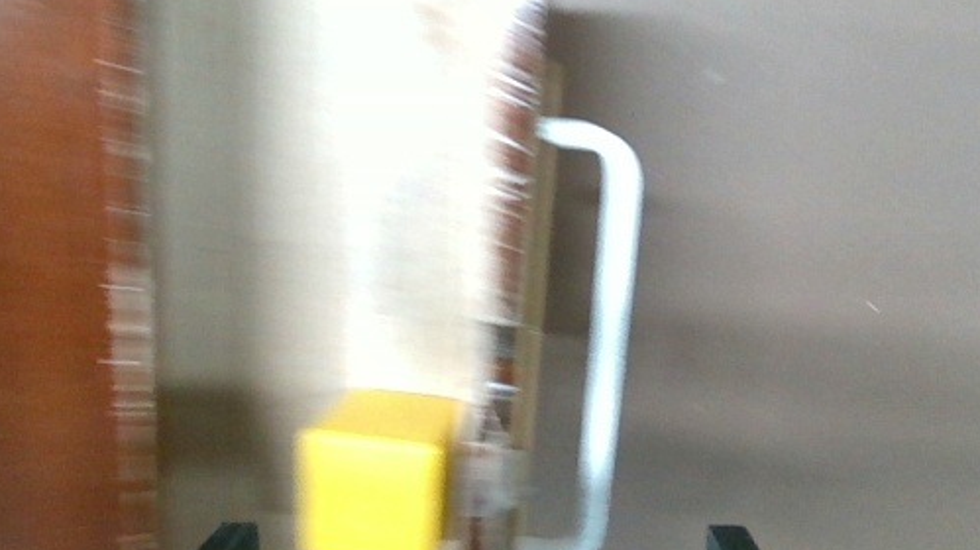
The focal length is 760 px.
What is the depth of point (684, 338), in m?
0.401
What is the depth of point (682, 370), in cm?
40.5
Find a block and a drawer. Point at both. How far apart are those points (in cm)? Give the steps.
Block: pixel (374, 480), depth: about 27.1 cm
Drawer: pixel (307, 181), depth: about 29.7 cm
Difference across the image: about 11.4 cm
Depth difference = 29.7 - 27.1 = 2.6 cm
Straight-line distance = sqrt(difference across the image^2 + depth difference^2) = sqrt(11.4^2 + 2.6^2) = 11.7 cm
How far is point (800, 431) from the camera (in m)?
0.399
